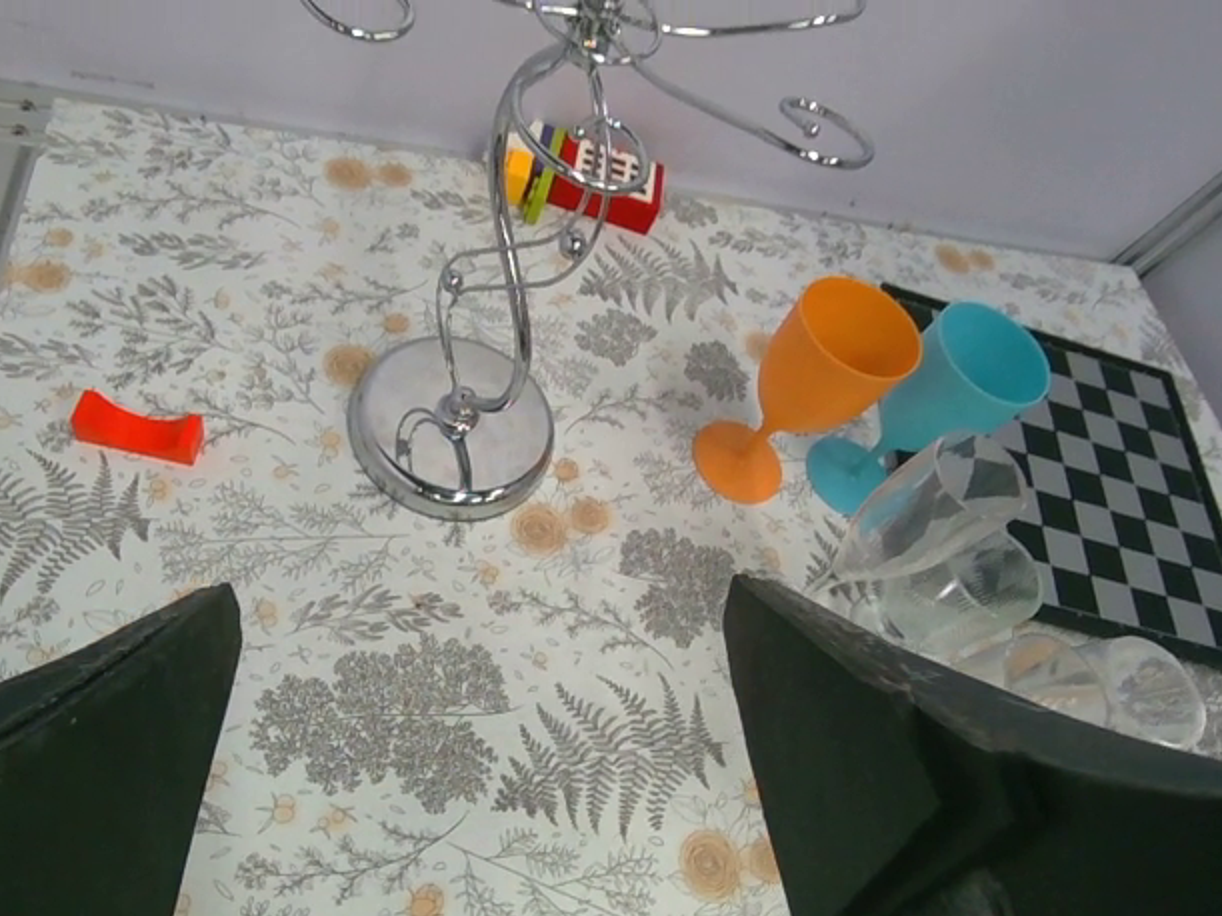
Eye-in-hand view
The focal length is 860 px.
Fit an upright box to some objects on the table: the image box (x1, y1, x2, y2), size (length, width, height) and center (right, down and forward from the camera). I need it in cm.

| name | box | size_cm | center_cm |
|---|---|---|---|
| red plastic piece | [72, 390, 204, 466] | [7.7, 2.6, 2.3] | [-30.0, -1.7, 51.9] |
| orange plastic cup | [692, 276, 922, 504] | [8.6, 8.0, 16.6] | [12.7, -4.0, 62.8] |

